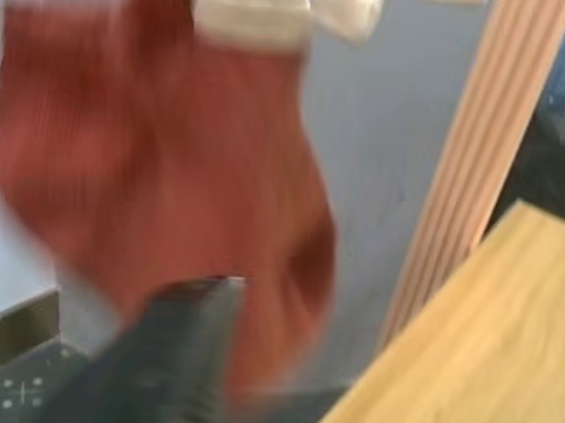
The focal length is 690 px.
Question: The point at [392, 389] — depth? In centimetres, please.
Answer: 31.4 centimetres.

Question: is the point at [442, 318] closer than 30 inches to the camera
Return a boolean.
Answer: True

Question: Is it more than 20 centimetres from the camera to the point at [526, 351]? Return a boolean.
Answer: True

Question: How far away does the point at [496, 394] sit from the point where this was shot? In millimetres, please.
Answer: 323 millimetres.

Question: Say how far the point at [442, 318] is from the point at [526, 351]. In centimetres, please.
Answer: 4.9 centimetres.

